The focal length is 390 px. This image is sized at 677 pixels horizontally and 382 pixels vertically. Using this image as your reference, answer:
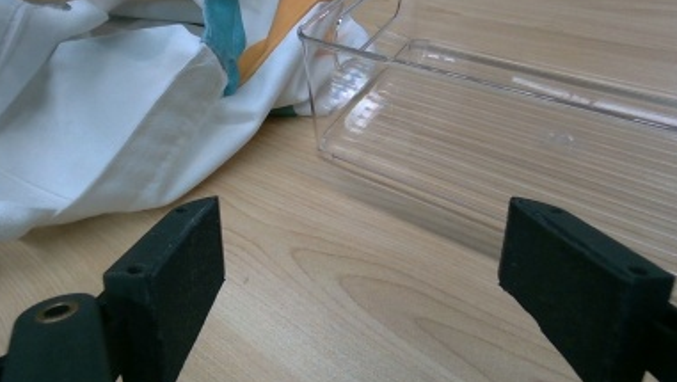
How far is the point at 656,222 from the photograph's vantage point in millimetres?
194

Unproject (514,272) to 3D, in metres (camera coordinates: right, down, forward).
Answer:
(0.042, 0.020, 0.094)

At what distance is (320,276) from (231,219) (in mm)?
62

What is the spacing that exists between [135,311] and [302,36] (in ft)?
0.488

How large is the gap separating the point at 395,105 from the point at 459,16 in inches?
5.58

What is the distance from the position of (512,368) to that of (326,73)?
0.157 meters

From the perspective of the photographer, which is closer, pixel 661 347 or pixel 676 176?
pixel 661 347

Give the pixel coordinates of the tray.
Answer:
[485,87]

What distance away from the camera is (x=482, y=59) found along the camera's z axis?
0.298 m

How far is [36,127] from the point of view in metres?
0.259

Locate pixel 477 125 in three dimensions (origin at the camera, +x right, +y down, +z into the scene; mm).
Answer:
(89, -42, 249)

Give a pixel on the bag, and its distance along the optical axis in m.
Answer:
[86, 114], 0.249 m

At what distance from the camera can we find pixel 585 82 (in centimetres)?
27.1

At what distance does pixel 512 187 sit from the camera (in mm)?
214

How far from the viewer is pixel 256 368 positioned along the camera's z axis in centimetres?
15.9

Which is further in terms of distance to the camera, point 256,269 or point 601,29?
point 601,29

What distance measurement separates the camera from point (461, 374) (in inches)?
6.05

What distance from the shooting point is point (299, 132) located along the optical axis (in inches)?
10.09

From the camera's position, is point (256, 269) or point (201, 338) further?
point (256, 269)
